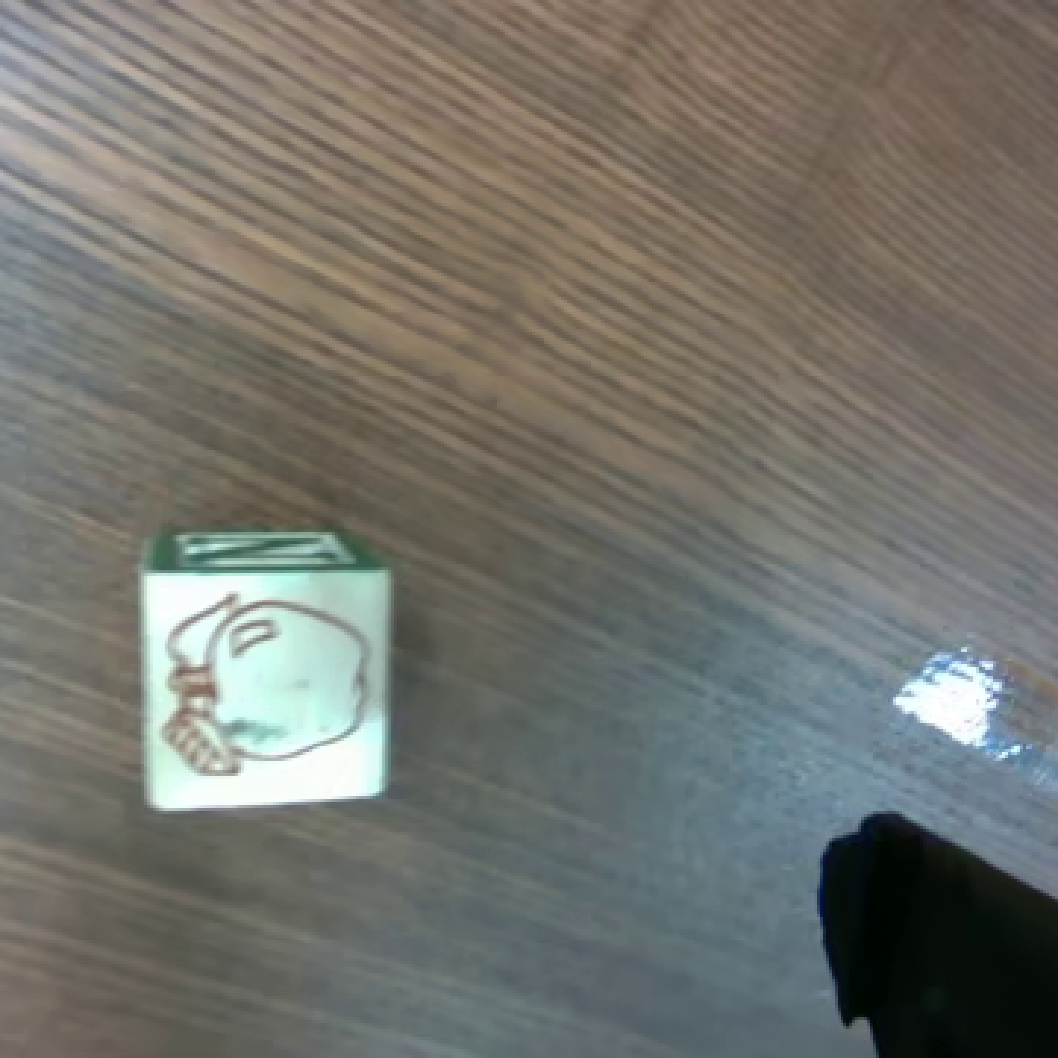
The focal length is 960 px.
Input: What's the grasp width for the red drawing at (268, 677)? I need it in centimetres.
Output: 2.4 cm.
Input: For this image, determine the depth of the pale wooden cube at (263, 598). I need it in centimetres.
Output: 11.5 cm.
